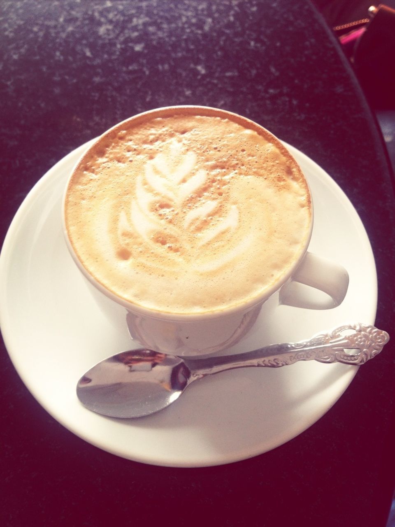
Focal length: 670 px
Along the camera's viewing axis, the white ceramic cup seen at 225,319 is 0.247 metres out.
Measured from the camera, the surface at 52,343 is 0.280 metres away.
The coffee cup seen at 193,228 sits 0.265 metres from the camera.
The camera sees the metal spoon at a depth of 0.276 metres.
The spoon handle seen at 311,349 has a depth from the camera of 0.273 metres.
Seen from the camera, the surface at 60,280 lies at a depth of 0.295 metres.
